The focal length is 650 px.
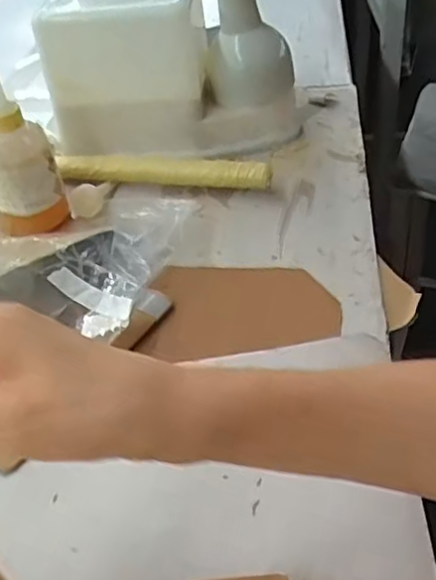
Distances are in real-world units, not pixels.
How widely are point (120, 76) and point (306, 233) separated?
0.798 feet

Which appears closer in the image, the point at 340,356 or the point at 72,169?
the point at 340,356

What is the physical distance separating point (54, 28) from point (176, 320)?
1.026 feet

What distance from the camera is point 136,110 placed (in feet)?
2.131

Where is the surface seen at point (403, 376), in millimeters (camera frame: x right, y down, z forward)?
(88, 41, 307)

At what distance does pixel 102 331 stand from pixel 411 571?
249mm

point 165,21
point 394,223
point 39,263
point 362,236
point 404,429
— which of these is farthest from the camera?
point 394,223

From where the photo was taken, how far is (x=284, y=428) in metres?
0.282

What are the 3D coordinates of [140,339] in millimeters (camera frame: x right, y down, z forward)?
(-59, 37, 498)

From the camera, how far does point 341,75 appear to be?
0.850m

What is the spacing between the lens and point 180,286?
53.0cm

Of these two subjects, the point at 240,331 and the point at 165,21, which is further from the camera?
the point at 165,21

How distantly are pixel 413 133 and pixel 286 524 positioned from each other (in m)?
0.721

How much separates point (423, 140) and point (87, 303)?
65.9 cm

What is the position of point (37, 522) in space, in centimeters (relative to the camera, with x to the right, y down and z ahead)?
(-10.4, 13.3, 38.3)

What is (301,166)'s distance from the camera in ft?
2.092

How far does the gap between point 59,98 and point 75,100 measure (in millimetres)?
19

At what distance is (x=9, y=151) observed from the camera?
0.549m

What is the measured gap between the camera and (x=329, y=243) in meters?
0.556

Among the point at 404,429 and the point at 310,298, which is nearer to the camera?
the point at 404,429

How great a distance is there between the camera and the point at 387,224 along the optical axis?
1.031m

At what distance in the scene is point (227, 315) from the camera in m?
0.506

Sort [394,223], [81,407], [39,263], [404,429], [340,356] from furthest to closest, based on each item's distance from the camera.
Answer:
1. [394,223]
2. [39,263]
3. [340,356]
4. [404,429]
5. [81,407]
